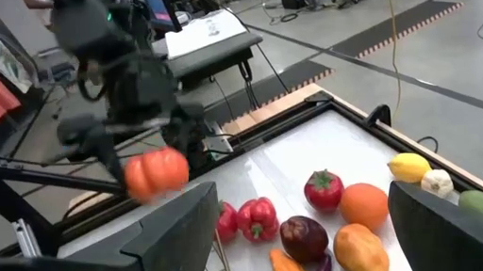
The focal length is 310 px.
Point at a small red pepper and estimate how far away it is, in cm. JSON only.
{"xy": [258, 221], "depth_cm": 52.0}
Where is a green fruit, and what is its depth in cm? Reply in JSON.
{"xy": [475, 201], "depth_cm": 44.5}
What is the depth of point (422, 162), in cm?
52.7
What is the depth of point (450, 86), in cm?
241.9
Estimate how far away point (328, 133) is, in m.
0.76
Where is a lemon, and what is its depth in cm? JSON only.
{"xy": [408, 165], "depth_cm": 53.4}
